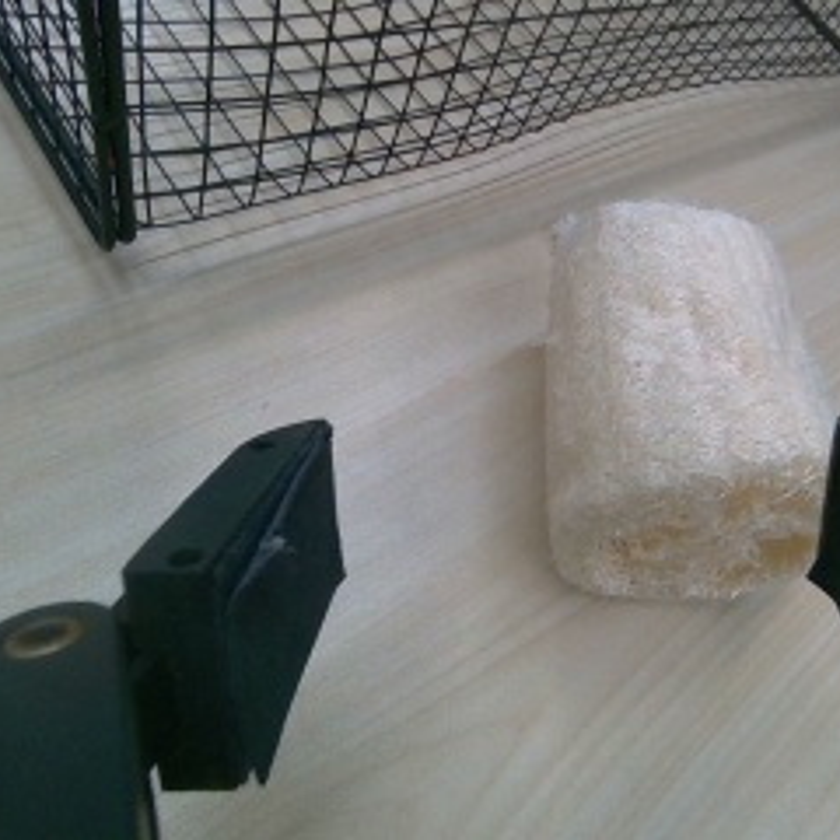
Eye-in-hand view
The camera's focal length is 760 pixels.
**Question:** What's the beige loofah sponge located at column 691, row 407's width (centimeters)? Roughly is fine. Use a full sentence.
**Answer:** The real width of the beige loofah sponge located at column 691, row 407 is roughly 6 centimeters.

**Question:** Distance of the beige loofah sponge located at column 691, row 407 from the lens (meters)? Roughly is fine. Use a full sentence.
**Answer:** The estimated depth of the beige loofah sponge located at column 691, row 407 from the camera is 0.14 meters.

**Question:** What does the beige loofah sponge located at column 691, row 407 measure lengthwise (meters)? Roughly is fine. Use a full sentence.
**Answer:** At its longest, the beige loofah sponge located at column 691, row 407 measures roughly 0.09 meters.

